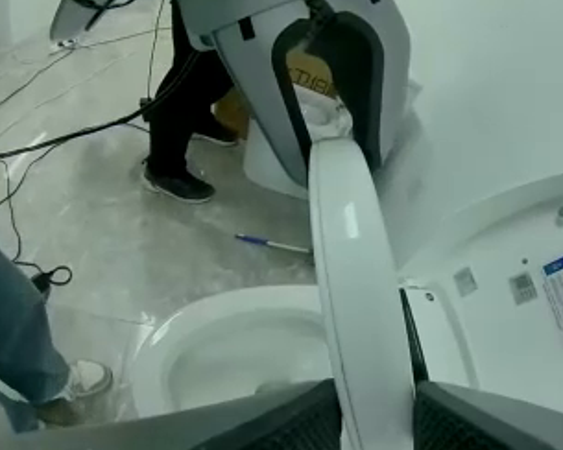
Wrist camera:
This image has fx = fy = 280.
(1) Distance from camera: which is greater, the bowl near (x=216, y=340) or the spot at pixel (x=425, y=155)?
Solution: spot at pixel (x=425, y=155)
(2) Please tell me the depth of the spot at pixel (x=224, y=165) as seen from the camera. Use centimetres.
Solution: 139.6
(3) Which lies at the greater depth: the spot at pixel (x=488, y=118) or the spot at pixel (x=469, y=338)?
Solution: spot at pixel (x=488, y=118)
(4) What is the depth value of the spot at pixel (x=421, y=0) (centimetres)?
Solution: 132.4
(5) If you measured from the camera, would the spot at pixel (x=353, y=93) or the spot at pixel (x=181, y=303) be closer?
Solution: spot at pixel (x=353, y=93)
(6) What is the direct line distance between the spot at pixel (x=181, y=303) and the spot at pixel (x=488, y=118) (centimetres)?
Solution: 110.8
